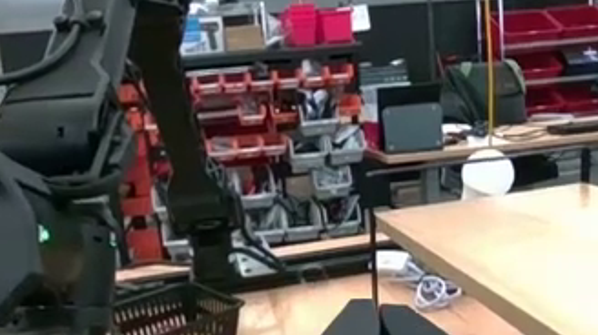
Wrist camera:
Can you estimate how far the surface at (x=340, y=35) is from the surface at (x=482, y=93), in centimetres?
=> Approx. 84.1 centimetres
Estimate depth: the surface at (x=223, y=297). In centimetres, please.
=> Approx. 59.3 centimetres
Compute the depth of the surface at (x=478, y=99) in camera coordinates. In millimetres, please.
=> Approx. 2699 millimetres
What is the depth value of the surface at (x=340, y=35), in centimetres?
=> Approx. 224.3 centimetres
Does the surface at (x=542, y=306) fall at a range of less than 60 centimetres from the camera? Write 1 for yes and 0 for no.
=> 1
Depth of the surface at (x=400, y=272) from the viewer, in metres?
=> Approx. 0.697 metres
